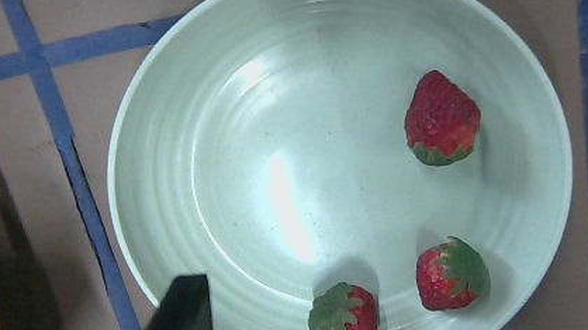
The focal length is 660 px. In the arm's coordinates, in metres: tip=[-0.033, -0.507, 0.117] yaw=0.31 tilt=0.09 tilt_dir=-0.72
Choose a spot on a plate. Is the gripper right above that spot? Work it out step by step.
Plate: at (265, 173)
Spot straight below the gripper: (377, 130)
Error right in the picture ≈ -0.051 m
Error up in the picture ≈ -0.018 m
Picture right, in the arm's axes = (cos(yaw), sin(yaw)) = (cos(0.31), sin(0.31)) = (0.952, 0.305)
Picture up, in the arm's axes = (-sin(yaw), cos(yaw)) = (-0.305, 0.952)
Move = error right × picture right + error up × picture up = -0.051 × (0.952, 0.305) + (-0.018) × (-0.305, 0.952) = (-0.043, -0.033) m
Target = tip + move = (-0.033, -0.507) + (-0.043, -0.033) = (-0.076, -0.540) m
Distance to move = √((-0.043)² + (-0.033)²) = 0.054 m
Lined up (within 0.02 m)? 0.054 ≥ 0.02, so no
